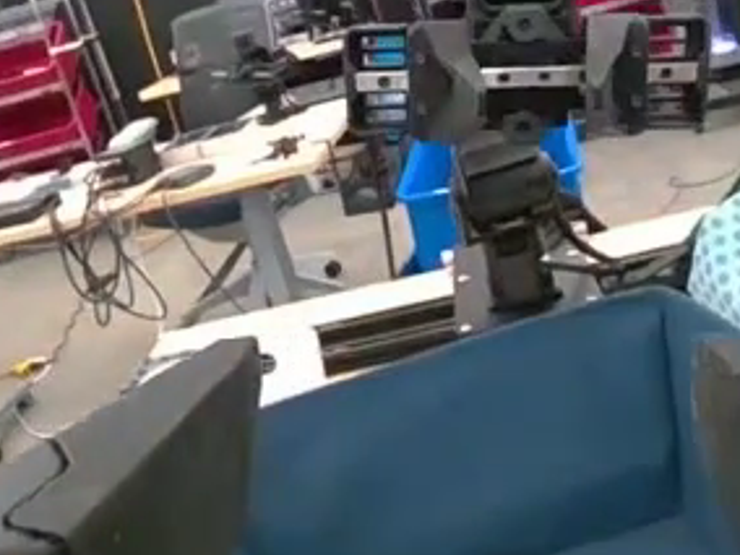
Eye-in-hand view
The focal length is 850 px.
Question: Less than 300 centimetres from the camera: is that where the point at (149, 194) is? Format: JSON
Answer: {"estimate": true}

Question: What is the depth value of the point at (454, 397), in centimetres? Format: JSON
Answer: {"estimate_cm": 45.5}

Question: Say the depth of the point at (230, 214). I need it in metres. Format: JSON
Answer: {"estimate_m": 2.472}

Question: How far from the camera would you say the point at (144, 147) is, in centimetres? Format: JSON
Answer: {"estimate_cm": 227.3}

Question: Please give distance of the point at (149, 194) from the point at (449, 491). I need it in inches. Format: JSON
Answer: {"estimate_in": 67.6}

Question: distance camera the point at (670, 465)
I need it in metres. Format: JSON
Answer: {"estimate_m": 0.467}

